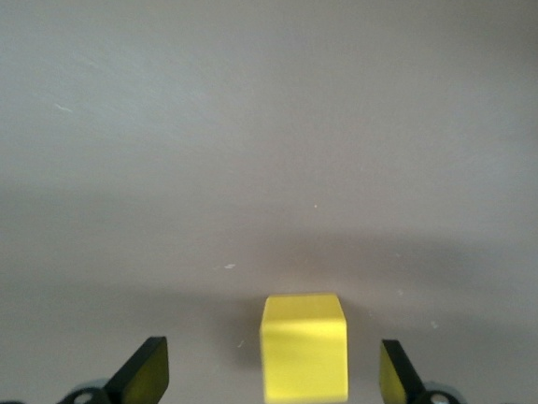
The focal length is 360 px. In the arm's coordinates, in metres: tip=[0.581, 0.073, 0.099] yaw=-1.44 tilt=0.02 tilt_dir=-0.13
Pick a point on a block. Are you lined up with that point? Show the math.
Block: at (304, 326)
Spot straight below the gripper: (284, 287)
Offset right in the picture ≈ 0.013 m
Offset up in the picture ≈ -0.009 m
Picture right, in the arm's axes = (cos(yaw), sin(yaw)) = (cos(-1.44), sin(-1.44)) = (0.130, -0.991)
Picture up, in the arm's axes = (-sin(yaw), cos(yaw)) = (0.991, 0.130)
Move = offset right × picture right + offset up × picture up = 0.013 × (0.130, -0.991) + (-0.009) × (0.991, 0.130) = (-0.007, -0.014) m
Target = tip + move = (0.581, 0.073) + (-0.007, -0.014) = (0.574, 0.059) m
Distance to move = √((-0.007)² + (-0.014)²) = 0.016 m
Lined up (within 0.02 m)? 0.016 < 0.02, so yes
